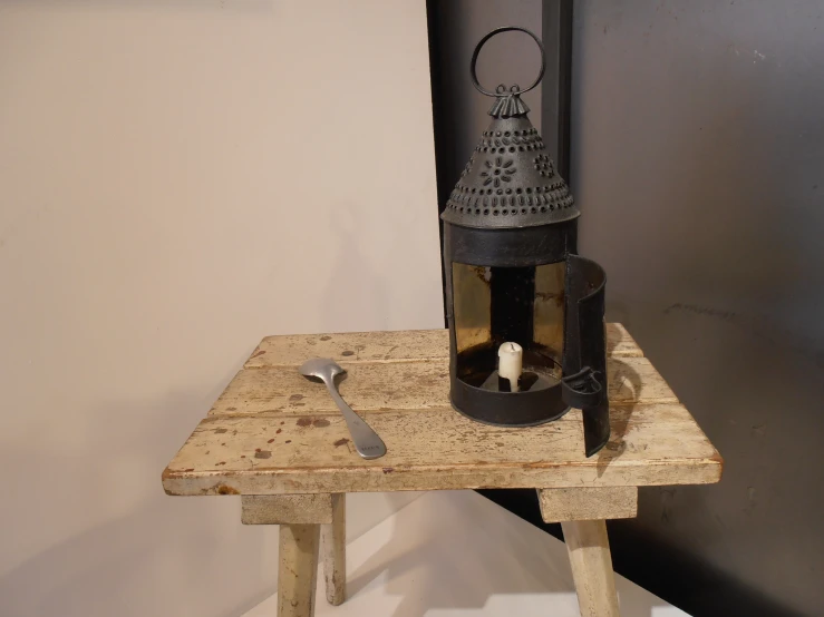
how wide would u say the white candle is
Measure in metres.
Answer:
0.025
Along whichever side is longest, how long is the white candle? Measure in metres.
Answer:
0.050
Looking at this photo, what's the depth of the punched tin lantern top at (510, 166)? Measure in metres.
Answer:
0.859
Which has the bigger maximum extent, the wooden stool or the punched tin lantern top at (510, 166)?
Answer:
wooden stool
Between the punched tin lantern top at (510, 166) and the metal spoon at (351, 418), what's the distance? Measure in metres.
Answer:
0.298
